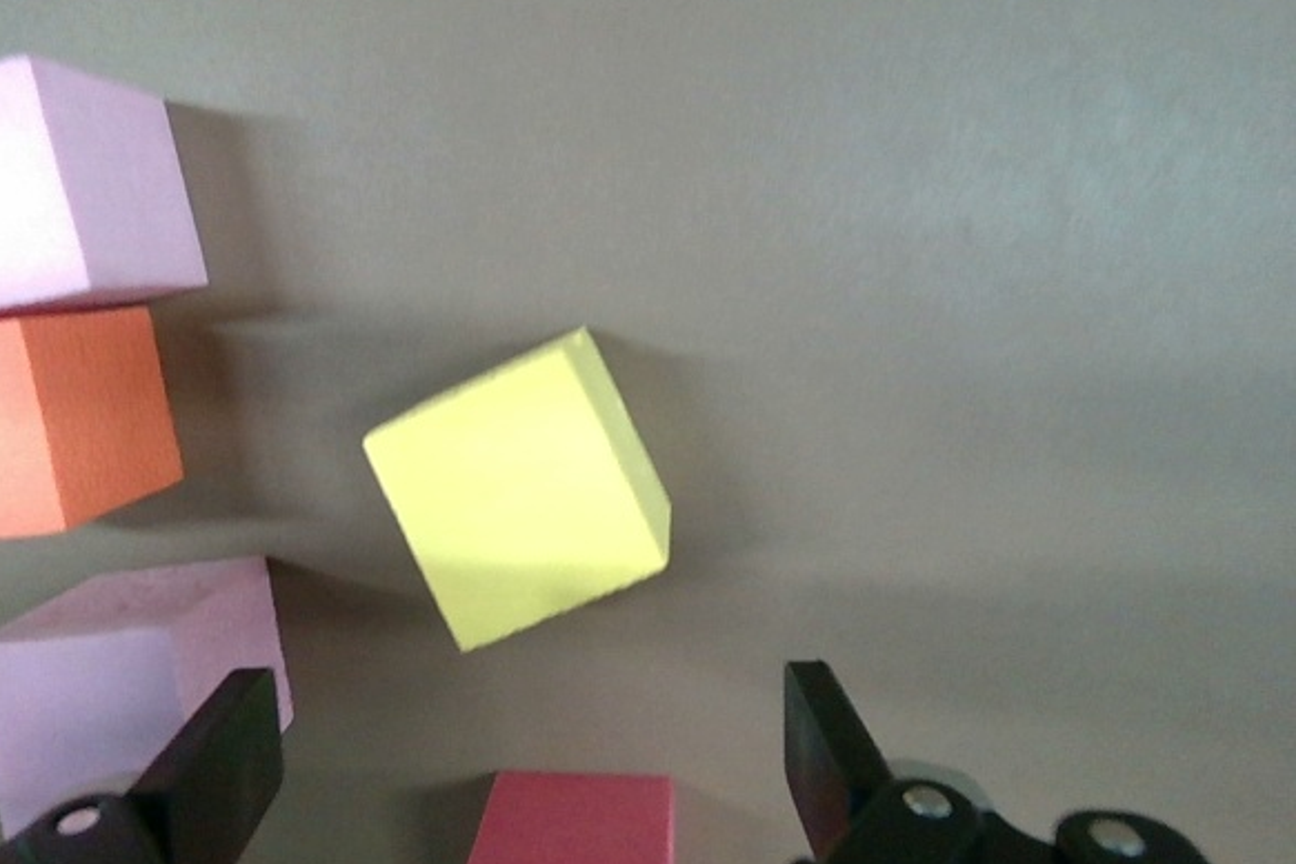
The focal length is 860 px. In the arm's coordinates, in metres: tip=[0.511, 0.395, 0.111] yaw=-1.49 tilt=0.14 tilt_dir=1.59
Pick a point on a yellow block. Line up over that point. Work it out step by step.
Yellow block: pixel (519, 478)
Where the gripper would land: (575, 572)
Error right in the picture ≈ -0.014 m
Error up in the picture ≈ 0.024 m
Picture right, in the arm's axes = (cos(yaw), sin(yaw)) = (cos(-1.49), sin(-1.49)) = (0.081, -0.997)
Picture up, in the arm's axes = (-sin(yaw), cos(yaw)) = (0.997, 0.081)
Move = error right × picture right + error up × picture up = -0.014 × (0.081, -0.997) + 0.024 × (0.997, 0.081) = (0.023, 0.016) m
New position = tip + move = (0.511, 0.395) + (0.023, 0.016) = (0.534, 0.411) m
Length of the move = √(0.023² + 0.016²) = 0.028 m
Lined up before the move (within 0.02 m)? 0.028 ≥ 0.02, so no
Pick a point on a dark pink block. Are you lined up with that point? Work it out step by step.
Dark pink block: pixel (556, 829)
Where the gripper would land: (575, 572)
Error right in the picture ≈ -0.010 m
Error up in the picture ≈ -0.091 m
Picture right, in the arm's axes = (cos(yaw), sin(yaw)) = (cos(-1.49), sin(-1.49)) = (0.081, -0.997)
Picture up, in the arm's axes = (-sin(yaw), cos(yaw)) = (0.997, 0.081)
Move = error right × picture right + error up × picture up = -0.010 × (0.081, -0.997) + (-0.091) × (0.997, 0.081) = (-0.092, 0.003) m
New position = tip + move = (0.511, 0.395) + (-0.092, 0.003) = (0.419, 0.398) m
Length of the move = √((-0.092)² + 0.003²) = 0.092 m
Lined up (within 0.02 m)? 0.092 ≥ 0.02, so no
